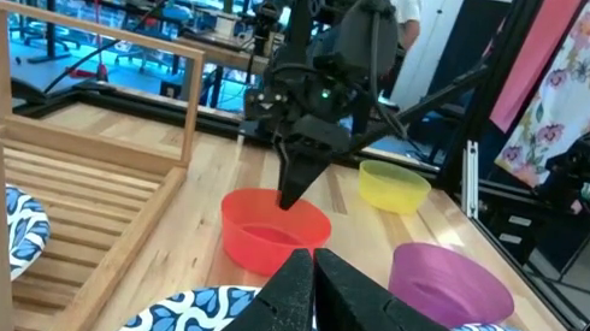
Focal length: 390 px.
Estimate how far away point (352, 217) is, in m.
0.577
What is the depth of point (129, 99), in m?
0.782
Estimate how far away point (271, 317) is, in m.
0.066
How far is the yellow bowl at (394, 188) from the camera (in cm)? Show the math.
Physical size ≈ 10.9 cm
Edges: (359, 177), (423, 199)
Size in the image = sqrt((423 - 359)^2 + (199 - 177)^2) = 68 px
Distance from the camera = focal length * physical size / size in the image = 390 * 10.9 / 68 = 62.5 cm
